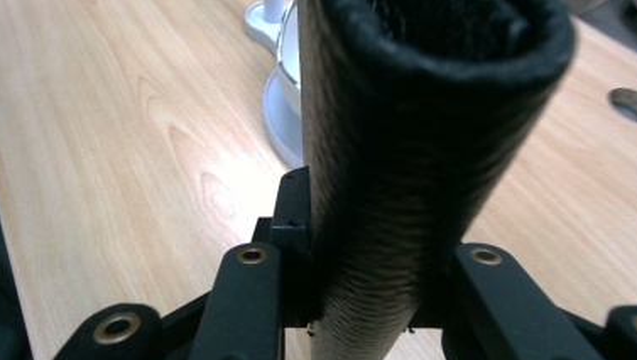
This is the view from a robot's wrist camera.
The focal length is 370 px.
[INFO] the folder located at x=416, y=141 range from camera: 3.7 cm
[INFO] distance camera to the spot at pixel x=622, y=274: 25.3 cm
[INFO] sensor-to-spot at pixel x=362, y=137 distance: 4.0 cm
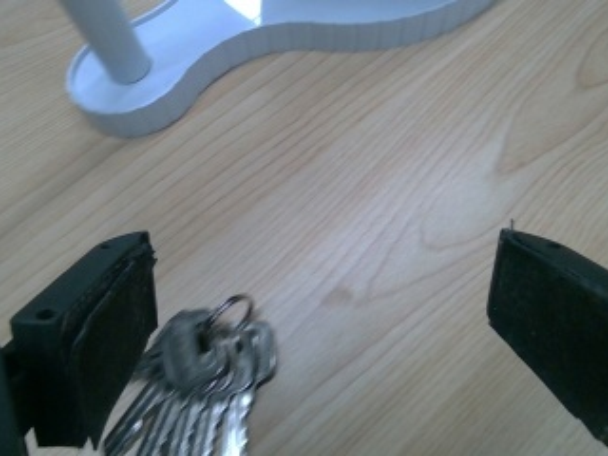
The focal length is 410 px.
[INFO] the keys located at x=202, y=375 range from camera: 13.3 cm
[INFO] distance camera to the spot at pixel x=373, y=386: 13.1 cm
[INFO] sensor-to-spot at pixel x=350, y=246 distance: 15.2 cm
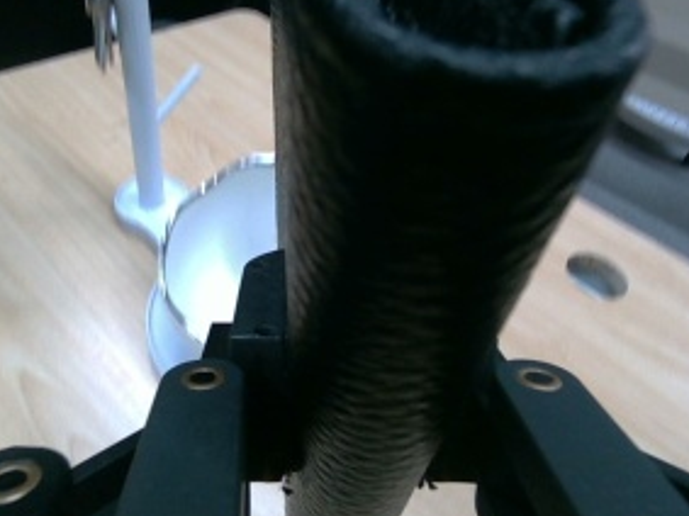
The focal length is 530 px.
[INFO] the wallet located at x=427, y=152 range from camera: 3.6 cm
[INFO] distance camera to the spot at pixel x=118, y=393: 30.7 cm
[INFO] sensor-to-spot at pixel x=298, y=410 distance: 7.4 cm
